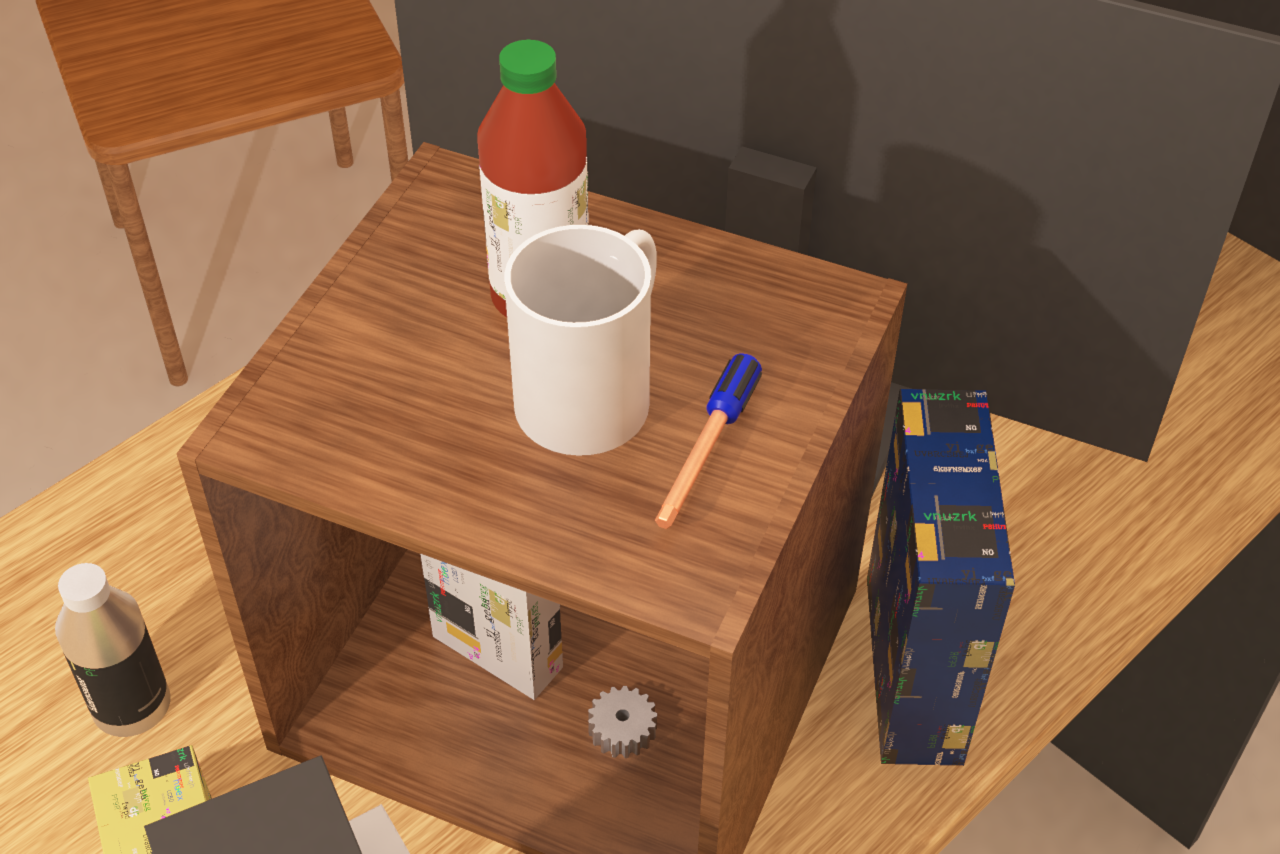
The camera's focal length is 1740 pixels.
**quick check: the screwdriver at (720, 413) or the gear at (622, 722) closer to cam?**
the screwdriver

**Depth reading at the bottle at (110, 653), in inches? No need to be exact.**
roughly 45 inches

**what is the distance from camera to the spot at pixel (393, 28) minus the distance to the spot at pixel (347, 630)
Answer in inches. No need to be exact.**
roughly 77 inches

